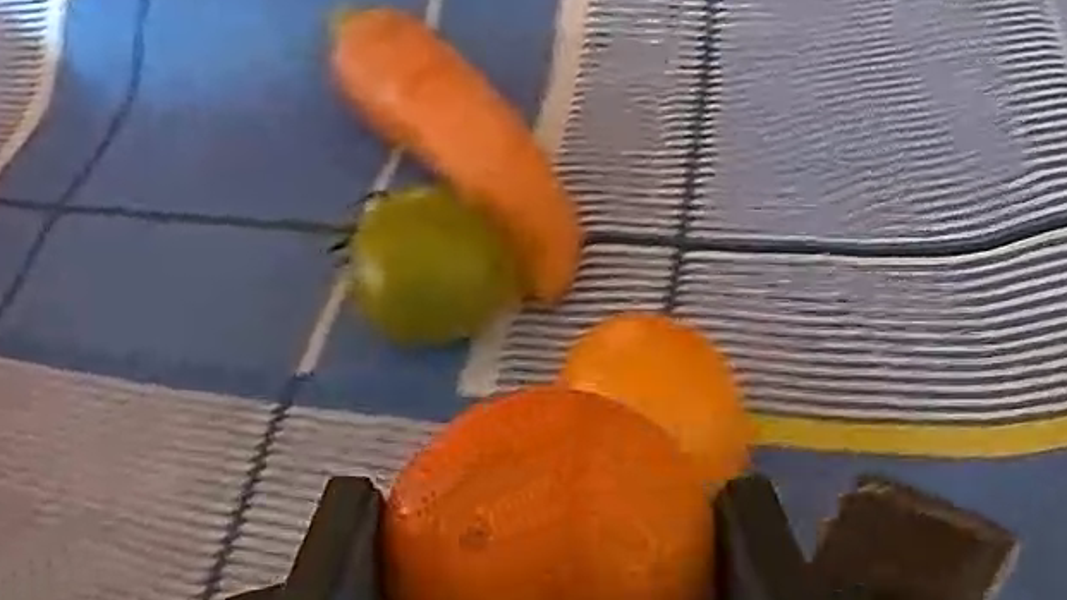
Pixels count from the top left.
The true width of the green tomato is 3.6 centimetres.
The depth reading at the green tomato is 21.3 centimetres.
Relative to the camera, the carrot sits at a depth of 24.1 centimetres.
